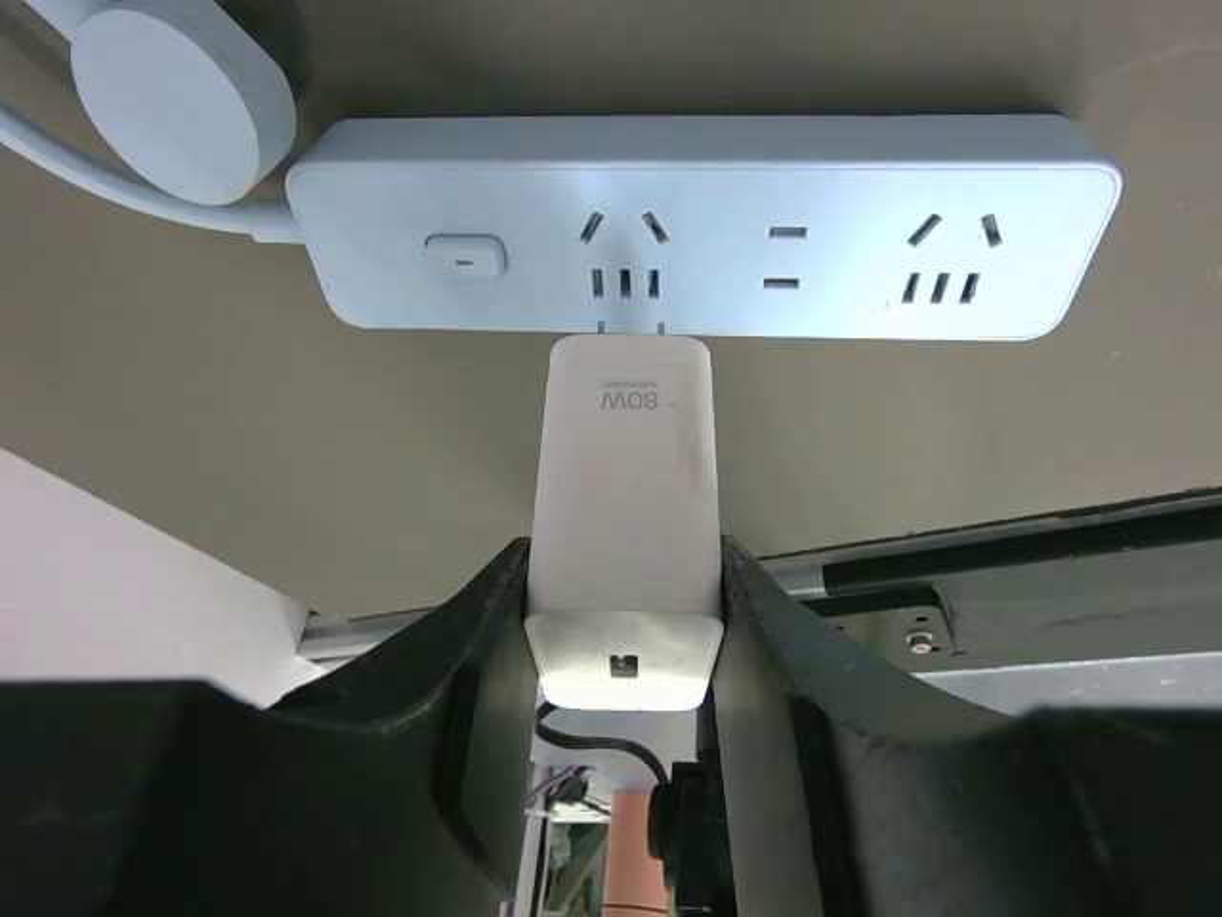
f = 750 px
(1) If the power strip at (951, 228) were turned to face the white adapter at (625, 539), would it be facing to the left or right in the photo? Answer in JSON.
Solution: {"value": "left"}
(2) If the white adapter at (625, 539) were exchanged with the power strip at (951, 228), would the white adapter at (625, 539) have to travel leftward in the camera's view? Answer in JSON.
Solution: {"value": "no"}
